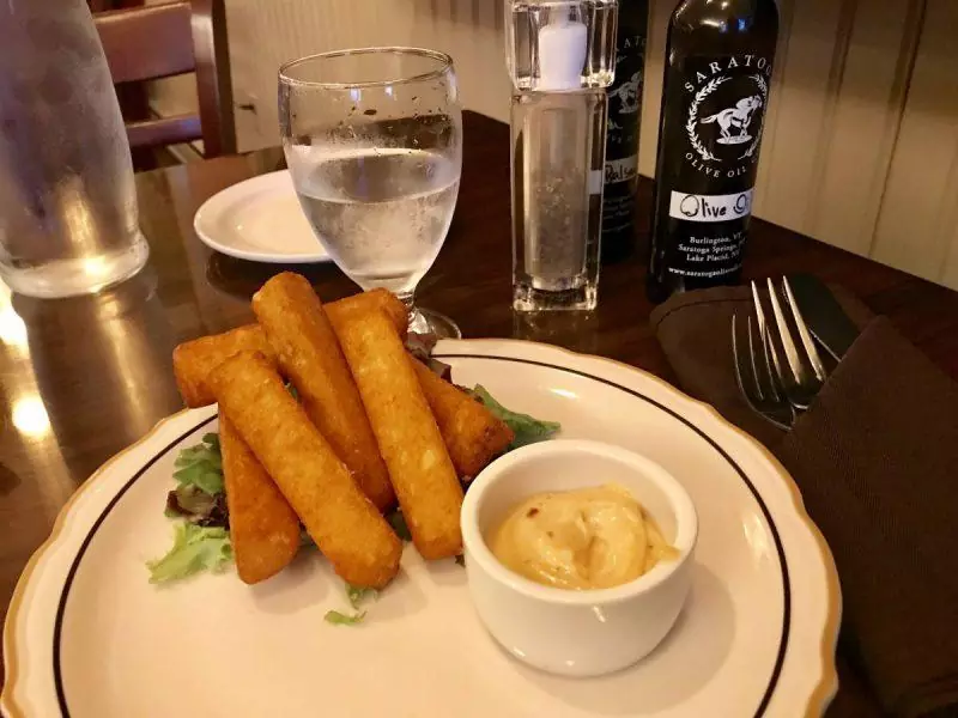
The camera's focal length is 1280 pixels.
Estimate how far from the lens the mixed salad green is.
About 0.473 metres
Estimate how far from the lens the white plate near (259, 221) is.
About 0.732 metres
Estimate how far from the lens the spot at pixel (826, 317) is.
About 0.558 metres
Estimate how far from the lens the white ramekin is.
About 0.396 metres
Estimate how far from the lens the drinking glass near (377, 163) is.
About 0.552 metres
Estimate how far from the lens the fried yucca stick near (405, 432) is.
About 0.463 metres
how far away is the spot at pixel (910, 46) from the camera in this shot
About 0.645 metres
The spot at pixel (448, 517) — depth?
About 0.446 metres
